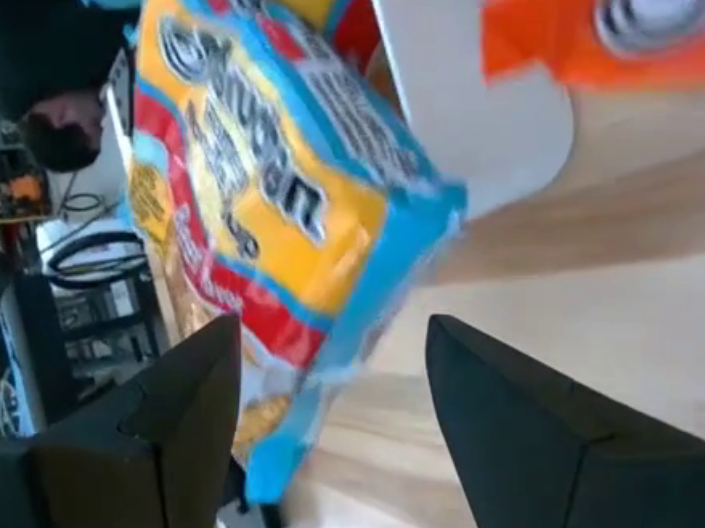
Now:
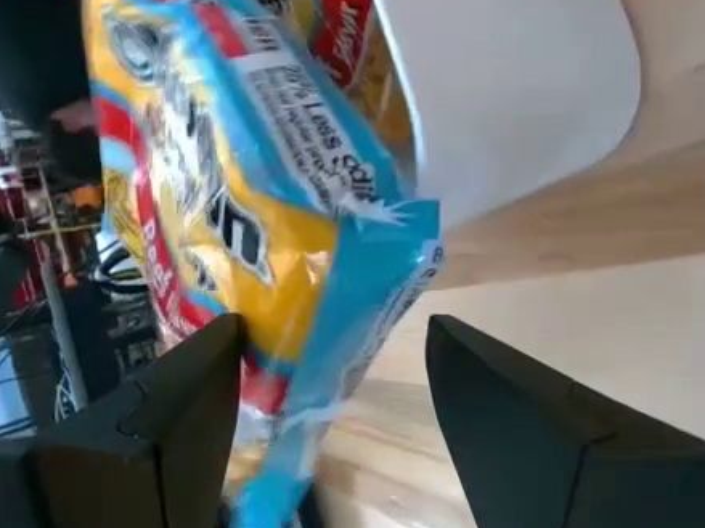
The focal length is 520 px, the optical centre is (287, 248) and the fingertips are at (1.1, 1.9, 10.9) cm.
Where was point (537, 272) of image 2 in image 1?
[492, 276]
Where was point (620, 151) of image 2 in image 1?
[557, 183]
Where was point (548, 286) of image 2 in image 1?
[503, 288]
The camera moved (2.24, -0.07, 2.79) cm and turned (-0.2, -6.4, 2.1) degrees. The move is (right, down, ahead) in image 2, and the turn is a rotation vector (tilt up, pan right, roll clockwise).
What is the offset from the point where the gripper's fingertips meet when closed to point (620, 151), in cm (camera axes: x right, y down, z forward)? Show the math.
Same point in image 1: (557, 183)
Lens distortion: small
With the camera's turn undone = (557, 183) rotated by (0.2, 6.4, -2.1) degrees = (633, 165)
Disparity in y = 165 - 151 = 14 px
Pixels from centre = 165 - 248 = -83 px
Depth = (focal length * move down - pixels from centre * move ahead) / disparity = (520 * (-0.07) - (-83) * 2.79) / 14 = (-36.4 - (-231.57)) / 14 = 195.17 / 14 = 13.9 cm
Right of the camera = (x - centre x) * depth / focal length = (620 - 287) * 13.9 / 520 = 8.9 cm
Down from the camera = (y - centre y) * depth / focal length = (151 - 248) * 13.9 / 520 = -2.6 cm
From the fingertips = (right, down, depth) - fingertips = (8.9, -2.6, 13.9) - (1.1, 1.9, 10.9) = (7.8, -4.5, 3.0) cm
Between the fingers? no
